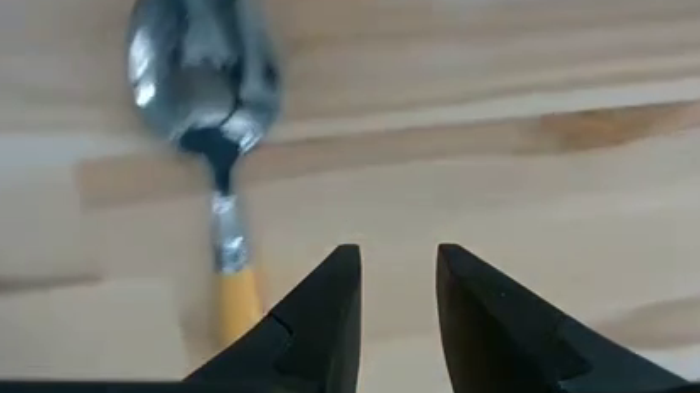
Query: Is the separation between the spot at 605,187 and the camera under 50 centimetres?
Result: yes
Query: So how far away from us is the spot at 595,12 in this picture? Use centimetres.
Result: 18.1 centimetres
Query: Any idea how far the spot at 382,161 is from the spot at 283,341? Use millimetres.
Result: 127 millimetres
